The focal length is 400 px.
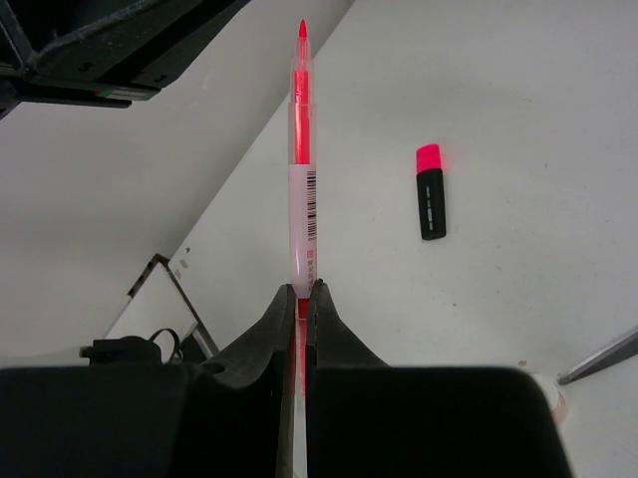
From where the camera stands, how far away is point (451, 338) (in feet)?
1.08

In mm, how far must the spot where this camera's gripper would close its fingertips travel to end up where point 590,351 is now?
231

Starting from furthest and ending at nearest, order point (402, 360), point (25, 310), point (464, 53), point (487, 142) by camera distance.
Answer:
point (25, 310)
point (464, 53)
point (487, 142)
point (402, 360)

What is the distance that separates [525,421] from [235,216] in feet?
1.97

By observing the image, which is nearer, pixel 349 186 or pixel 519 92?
pixel 519 92

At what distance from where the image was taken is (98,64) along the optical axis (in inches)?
4.96

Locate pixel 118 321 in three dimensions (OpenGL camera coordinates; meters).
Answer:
(-0.362, -0.142, -0.699)

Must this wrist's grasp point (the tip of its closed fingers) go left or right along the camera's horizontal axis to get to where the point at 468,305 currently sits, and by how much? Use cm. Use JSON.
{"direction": "right", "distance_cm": 13.0}

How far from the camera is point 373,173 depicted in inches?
18.31

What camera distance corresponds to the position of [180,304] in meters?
0.60

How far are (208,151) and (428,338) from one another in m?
0.50

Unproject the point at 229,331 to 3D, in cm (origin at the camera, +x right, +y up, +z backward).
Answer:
(-11.7, -11.5, -50.5)

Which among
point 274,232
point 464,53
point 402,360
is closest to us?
point 402,360

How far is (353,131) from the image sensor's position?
51.9 centimetres

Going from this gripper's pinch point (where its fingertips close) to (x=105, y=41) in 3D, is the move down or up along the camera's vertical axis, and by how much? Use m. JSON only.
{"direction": "up", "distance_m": 0.080}

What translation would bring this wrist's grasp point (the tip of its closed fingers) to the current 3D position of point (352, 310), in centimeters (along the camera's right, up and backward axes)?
(3.7, -5.1, -25.4)

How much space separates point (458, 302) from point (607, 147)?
173 millimetres

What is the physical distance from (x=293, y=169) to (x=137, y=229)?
0.61 metres

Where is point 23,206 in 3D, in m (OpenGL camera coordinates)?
(-0.427, 0.051, -0.558)

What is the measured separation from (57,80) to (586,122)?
1.244 ft

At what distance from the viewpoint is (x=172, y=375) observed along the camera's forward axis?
0.03 m

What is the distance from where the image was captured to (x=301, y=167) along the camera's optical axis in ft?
0.42

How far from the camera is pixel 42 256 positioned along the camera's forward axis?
1.965ft

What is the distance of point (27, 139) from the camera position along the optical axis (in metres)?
0.53

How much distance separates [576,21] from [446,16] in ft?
0.55

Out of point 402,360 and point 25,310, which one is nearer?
point 402,360

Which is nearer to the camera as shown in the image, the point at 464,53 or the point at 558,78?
the point at 558,78
